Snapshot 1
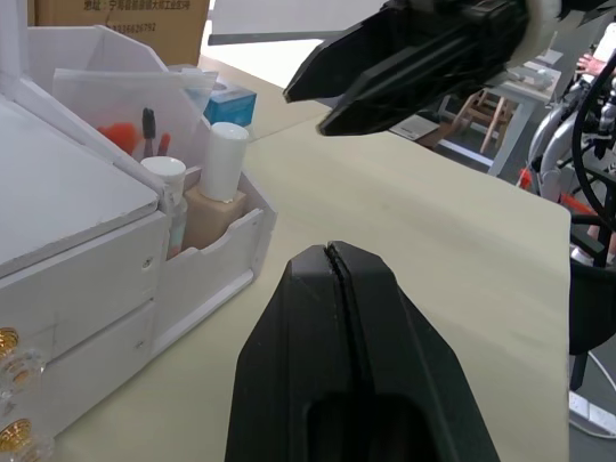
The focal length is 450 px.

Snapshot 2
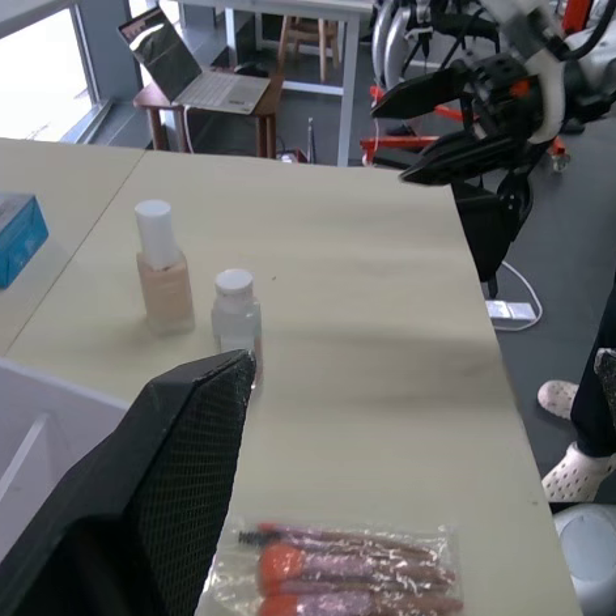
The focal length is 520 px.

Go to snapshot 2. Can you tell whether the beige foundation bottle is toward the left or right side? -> Left.
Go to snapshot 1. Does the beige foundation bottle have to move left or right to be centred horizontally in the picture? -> Right.
